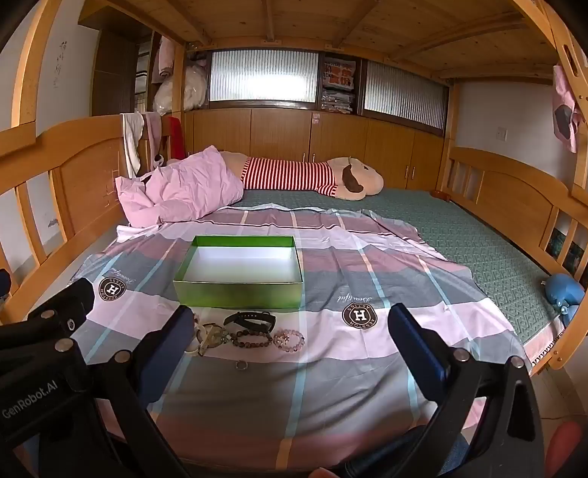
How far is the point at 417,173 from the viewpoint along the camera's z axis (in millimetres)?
1554

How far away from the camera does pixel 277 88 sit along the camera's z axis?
1306 millimetres

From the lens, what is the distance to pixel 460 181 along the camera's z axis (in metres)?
1.35

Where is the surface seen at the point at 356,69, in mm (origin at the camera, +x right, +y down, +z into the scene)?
(468, -1265, 1356)

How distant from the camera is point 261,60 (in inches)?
47.09

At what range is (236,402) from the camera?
0.29 m

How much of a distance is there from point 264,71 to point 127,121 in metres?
0.95

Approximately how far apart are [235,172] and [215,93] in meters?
0.65

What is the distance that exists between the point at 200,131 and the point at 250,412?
151.4cm

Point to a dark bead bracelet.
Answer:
(252, 338)

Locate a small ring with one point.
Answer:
(241, 365)

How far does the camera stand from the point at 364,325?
18.13 inches

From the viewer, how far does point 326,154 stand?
1.46m

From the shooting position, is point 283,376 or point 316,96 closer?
point 283,376

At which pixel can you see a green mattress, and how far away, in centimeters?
(485,251), 79.4 centimeters

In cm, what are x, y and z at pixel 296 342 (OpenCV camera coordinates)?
(0.5, 19.8, 41.7)

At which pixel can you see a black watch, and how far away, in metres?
[250,320], 0.458 metres

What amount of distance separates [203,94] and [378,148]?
1233 mm

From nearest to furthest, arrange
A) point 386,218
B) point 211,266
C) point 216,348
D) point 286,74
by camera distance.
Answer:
point 216,348 < point 211,266 < point 386,218 < point 286,74

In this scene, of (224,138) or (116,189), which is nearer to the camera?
(116,189)

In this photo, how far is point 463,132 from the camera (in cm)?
126.4

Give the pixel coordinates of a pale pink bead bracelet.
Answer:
[289, 338]
